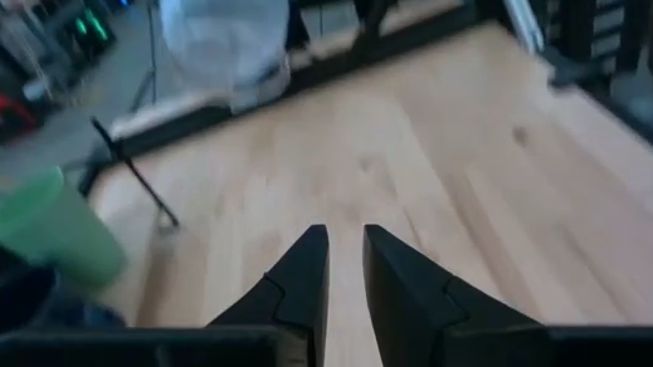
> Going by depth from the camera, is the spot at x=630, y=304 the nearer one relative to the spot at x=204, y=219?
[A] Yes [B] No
[A]
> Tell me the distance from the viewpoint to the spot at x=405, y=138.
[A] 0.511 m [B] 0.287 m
[A]
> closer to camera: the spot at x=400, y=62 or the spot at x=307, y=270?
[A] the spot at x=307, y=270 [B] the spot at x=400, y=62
[A]
